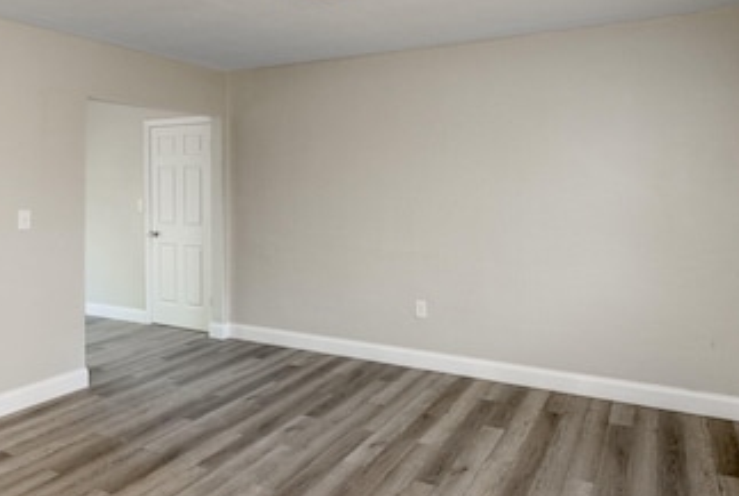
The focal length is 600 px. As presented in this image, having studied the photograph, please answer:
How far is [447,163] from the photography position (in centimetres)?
448

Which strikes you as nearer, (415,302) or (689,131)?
(689,131)

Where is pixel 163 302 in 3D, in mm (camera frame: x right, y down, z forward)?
(-2052, 512, 5933)

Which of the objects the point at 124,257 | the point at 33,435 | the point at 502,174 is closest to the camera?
the point at 33,435

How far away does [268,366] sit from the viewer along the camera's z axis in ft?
15.6

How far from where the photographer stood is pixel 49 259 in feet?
12.7

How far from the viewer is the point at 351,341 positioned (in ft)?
16.5

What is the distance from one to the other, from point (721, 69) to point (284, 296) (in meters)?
3.61

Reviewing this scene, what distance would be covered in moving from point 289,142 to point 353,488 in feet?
9.77

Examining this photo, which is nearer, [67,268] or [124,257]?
[67,268]

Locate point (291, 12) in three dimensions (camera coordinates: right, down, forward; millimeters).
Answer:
(-467, -1404, 3398)

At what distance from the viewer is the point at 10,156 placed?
357 centimetres

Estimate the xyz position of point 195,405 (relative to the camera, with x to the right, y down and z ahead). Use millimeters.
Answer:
(-1127, 984, 3938)

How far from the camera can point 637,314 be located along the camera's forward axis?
405 centimetres

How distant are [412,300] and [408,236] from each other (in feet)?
1.62

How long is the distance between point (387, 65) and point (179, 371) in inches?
112

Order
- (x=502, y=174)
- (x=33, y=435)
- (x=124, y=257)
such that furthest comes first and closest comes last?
(x=124, y=257) → (x=502, y=174) → (x=33, y=435)

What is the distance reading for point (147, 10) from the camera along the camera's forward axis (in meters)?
3.26

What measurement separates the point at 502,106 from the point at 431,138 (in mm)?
572

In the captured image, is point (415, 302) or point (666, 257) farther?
point (415, 302)

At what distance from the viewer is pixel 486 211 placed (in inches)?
173

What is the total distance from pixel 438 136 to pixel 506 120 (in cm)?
52

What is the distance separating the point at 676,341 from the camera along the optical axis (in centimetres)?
396
